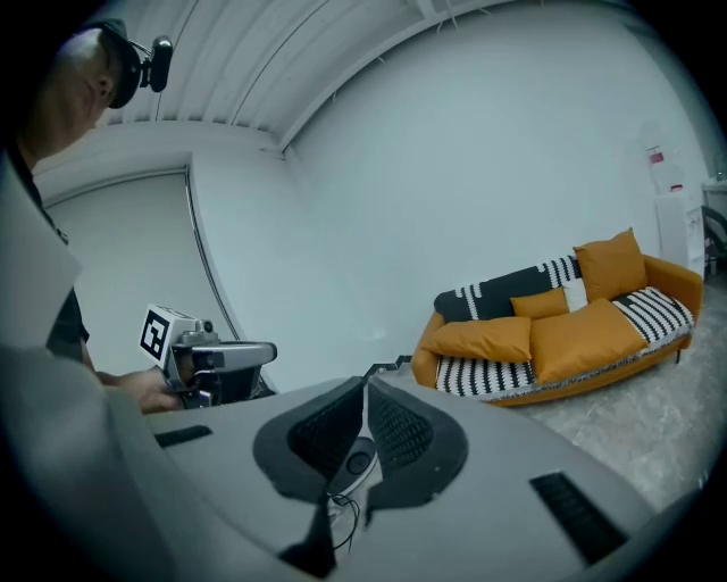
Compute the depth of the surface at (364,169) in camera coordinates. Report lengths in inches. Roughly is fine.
Looks like 51 inches.

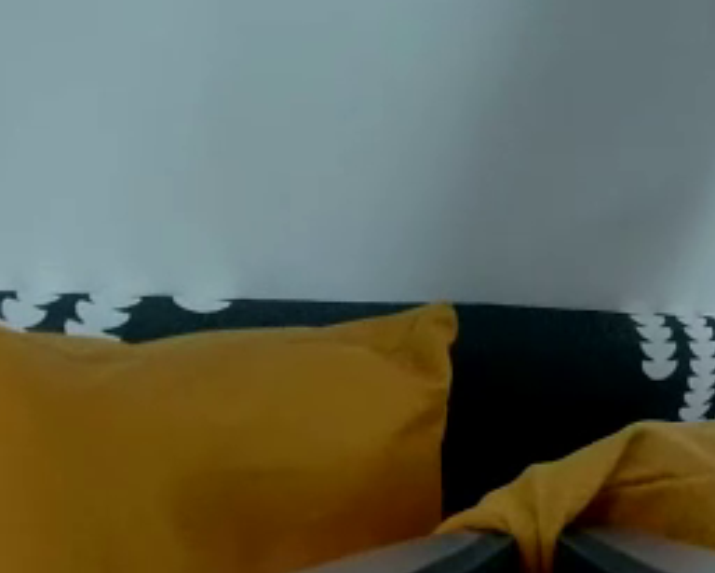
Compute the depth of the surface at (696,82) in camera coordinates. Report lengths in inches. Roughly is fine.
Looks like 9 inches.

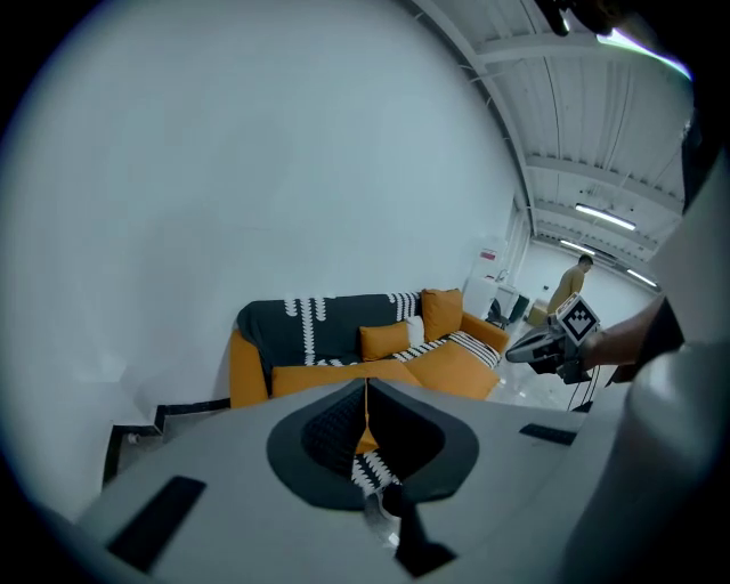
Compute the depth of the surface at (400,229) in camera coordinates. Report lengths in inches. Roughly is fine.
Looks like 38 inches.

